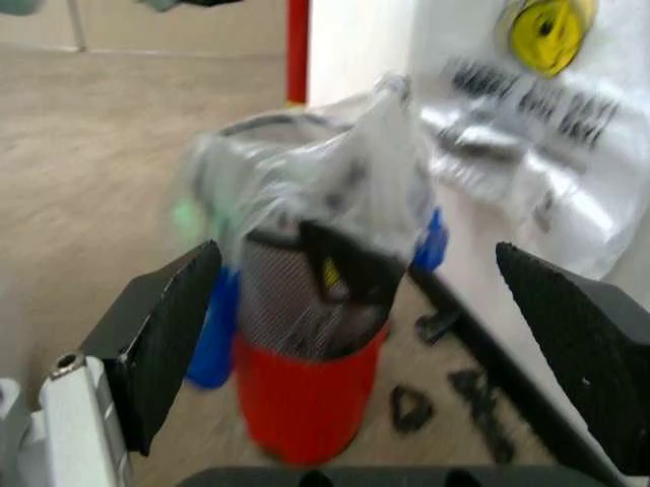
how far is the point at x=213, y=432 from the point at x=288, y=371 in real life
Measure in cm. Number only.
18.5
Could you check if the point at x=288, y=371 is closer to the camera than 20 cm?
Nope
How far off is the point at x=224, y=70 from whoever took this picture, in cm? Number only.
181.7
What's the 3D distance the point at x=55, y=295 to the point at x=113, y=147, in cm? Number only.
57.0
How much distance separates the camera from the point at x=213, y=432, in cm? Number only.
43.3
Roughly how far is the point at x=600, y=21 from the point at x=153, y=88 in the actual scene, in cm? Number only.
164.3
